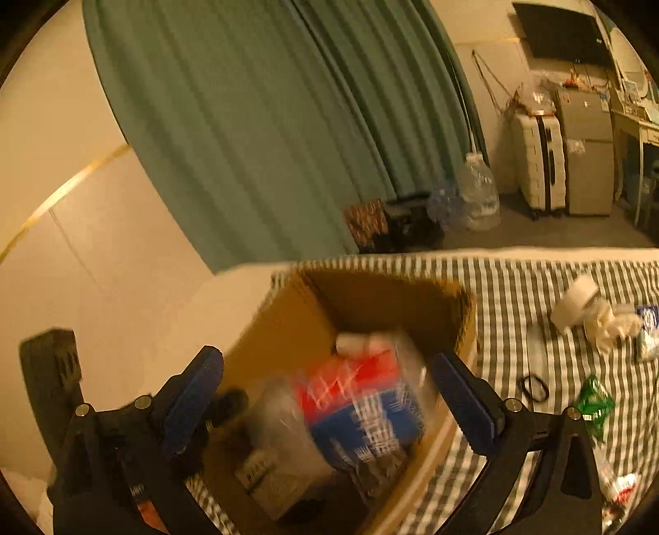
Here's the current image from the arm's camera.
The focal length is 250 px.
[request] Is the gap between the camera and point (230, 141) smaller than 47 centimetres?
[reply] no
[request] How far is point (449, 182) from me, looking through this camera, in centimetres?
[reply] approx. 145.4 centimetres
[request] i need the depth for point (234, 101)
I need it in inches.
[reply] approx. 33.2 inches
